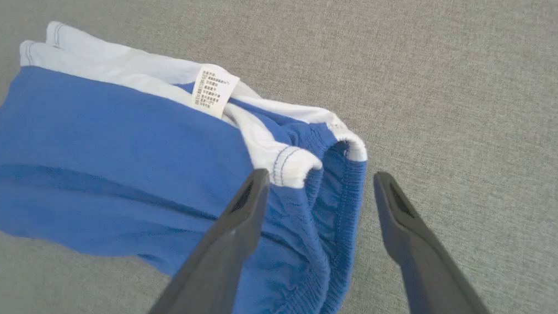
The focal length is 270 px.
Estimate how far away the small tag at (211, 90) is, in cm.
16.1
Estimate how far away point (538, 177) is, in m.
0.145
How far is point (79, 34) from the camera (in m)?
0.216
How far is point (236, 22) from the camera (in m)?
0.209
